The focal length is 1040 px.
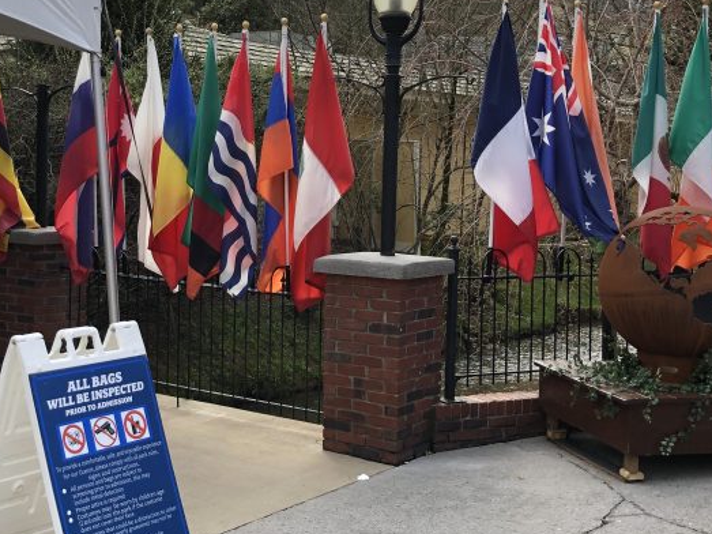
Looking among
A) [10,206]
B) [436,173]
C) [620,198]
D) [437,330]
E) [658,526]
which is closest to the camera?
[658,526]

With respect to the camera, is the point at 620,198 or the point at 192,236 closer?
the point at 192,236

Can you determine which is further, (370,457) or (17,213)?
(17,213)

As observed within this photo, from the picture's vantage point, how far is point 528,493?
6.16 m

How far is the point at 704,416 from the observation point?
6.52 meters

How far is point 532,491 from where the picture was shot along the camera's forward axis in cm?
621

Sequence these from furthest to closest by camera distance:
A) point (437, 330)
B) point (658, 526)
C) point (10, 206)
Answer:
point (10, 206)
point (437, 330)
point (658, 526)

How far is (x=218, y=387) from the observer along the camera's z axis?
12.0 meters

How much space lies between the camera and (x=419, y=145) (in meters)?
15.7

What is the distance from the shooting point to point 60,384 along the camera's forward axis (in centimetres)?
411

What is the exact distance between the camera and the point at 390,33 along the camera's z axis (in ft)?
21.8

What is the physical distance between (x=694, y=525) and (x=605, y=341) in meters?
1.83

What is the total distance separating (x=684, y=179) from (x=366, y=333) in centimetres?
268

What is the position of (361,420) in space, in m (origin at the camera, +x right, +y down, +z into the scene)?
(0.03, 0.97, 6.64)

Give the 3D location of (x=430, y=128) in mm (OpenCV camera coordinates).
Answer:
(1299, -2444, 18461)

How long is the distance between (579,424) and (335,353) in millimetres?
1626

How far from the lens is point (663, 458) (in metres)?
6.77

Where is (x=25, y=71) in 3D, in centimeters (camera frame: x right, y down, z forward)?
(-586, -346, 1776)

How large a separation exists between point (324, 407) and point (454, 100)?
8.79m

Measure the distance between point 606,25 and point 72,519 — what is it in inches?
454

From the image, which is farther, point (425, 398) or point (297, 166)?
point (297, 166)

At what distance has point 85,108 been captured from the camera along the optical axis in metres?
7.47

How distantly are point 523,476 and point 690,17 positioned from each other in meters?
9.12
